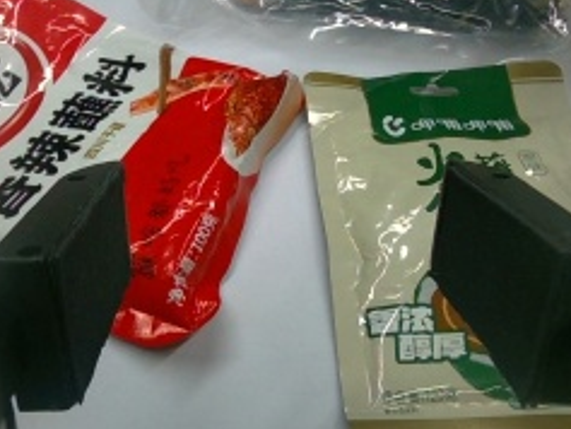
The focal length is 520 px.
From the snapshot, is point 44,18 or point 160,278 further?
point 44,18

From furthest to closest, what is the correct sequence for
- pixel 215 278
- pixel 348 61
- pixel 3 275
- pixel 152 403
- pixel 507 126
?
pixel 348 61 → pixel 507 126 → pixel 215 278 → pixel 152 403 → pixel 3 275

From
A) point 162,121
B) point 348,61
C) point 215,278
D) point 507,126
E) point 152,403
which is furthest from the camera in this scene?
point 348,61

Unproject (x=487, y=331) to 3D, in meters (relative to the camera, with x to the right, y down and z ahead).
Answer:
(0.036, 0.021, 0.096)

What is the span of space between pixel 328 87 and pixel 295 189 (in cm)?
6.8

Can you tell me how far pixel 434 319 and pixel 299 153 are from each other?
3.71 inches

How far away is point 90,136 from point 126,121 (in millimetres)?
17

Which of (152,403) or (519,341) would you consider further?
(152,403)

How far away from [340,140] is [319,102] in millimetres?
26

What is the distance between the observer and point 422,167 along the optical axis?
233 mm

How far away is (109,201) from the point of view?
95 millimetres

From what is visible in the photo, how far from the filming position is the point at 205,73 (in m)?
0.242

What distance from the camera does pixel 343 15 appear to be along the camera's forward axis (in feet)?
0.932

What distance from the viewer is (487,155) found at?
24.0 centimetres

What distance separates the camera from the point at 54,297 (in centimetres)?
7.2

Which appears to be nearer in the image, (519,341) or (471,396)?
(519,341)

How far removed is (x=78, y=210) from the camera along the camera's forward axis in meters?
0.084

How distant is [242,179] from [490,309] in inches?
5.04

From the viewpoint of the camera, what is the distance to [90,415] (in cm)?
15.8

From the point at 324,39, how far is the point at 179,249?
0.527ft

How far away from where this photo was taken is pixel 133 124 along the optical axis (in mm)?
225

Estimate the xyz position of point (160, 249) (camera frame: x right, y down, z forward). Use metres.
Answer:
(-0.043, 0.012, 0.177)

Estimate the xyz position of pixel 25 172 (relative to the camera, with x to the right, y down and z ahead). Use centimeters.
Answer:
(-10.6, -1.7, 20.6)
